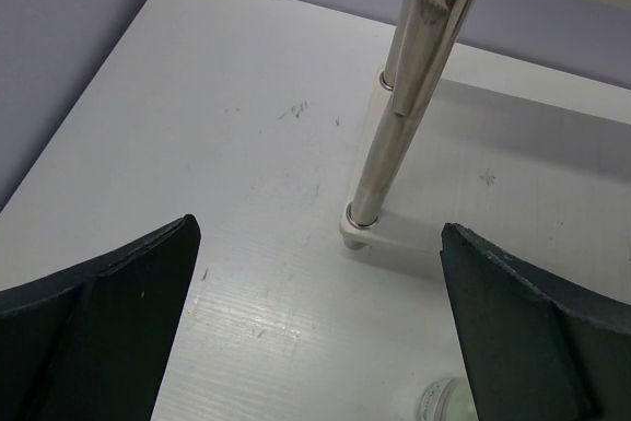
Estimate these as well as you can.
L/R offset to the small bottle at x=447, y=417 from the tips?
For the small bottle at x=447, y=417: 8 cm right.
